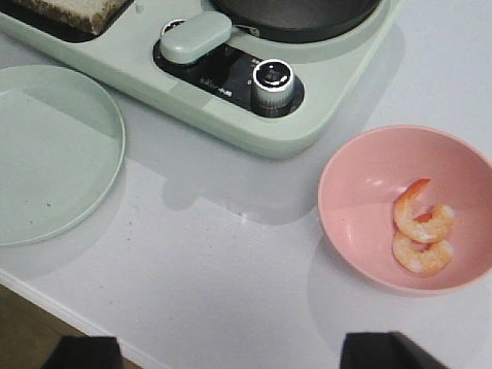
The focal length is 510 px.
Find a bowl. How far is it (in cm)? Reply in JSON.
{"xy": [358, 195], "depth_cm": 40.7}
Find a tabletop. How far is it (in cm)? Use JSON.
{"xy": [234, 300], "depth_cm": 39.6}
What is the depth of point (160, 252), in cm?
41.5
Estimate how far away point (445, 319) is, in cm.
38.4
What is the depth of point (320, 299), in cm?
39.5
